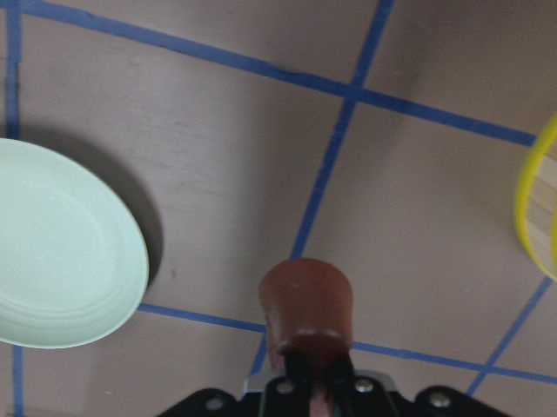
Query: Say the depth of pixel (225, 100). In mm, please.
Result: Around 300 millimetres.
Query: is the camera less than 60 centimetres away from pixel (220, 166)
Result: Yep.
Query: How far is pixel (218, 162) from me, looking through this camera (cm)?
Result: Around 32.2 centimetres.
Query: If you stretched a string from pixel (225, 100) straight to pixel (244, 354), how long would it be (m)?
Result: Around 0.259 metres.
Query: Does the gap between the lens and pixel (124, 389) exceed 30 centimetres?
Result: Yep.
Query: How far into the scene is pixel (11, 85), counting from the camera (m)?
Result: Around 0.292 metres.
